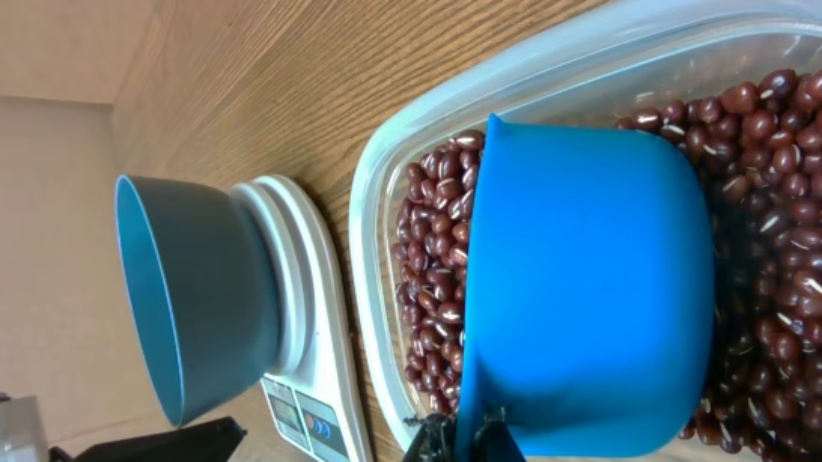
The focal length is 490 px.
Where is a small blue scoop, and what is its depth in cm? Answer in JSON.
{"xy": [590, 295], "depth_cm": 9.4}
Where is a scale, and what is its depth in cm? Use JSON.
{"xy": [309, 382], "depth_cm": 34.5}
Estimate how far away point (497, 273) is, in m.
0.095
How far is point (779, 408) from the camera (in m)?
0.103
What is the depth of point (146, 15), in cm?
60.7
